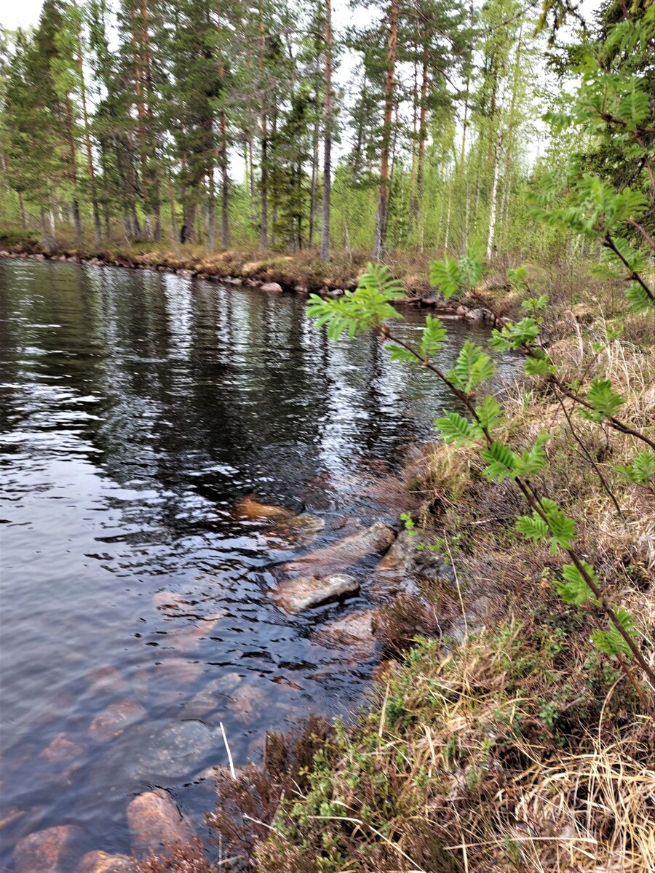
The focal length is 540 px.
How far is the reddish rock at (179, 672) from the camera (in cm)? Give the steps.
Edges: (156, 664), (202, 672)
Actual span ≈ 31.9 cm
Apparent span = sqrt((202 - 156)^2 + (672 - 664)^2) = 47 px
Distance = focal length * actual span / apparent span = 540 * 31.9 / 47 = 366.5 cm
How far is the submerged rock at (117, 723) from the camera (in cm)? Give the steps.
Edges: (90, 736), (138, 703)
Actual span ≈ 35.4 cm
Apparent span = sqrt((138 - 90)^2 + (736 - 703)^2) = 58 px
Distance = focal length * actual span / apparent span = 540 * 35.4 / 58 = 329.6 cm
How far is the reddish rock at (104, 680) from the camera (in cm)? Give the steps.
Edges: (88, 678), (123, 678)
Actual span ≈ 23.1 cm
Apparent span = 123 - 88 = 35 px
Distance = focal length * actual span / apparent span = 540 * 23.1 / 35 = 356.4 cm
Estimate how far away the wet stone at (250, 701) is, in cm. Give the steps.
Edges: (256, 686), (237, 720)
Actual span ≈ 24.8 cm
Apparent span = sqrt((256 - 237)^2 + (720 - 686)^2) = 39 px
Distance = focal length * actual span / apparent span = 540 * 24.8 / 39 = 343.4 cm
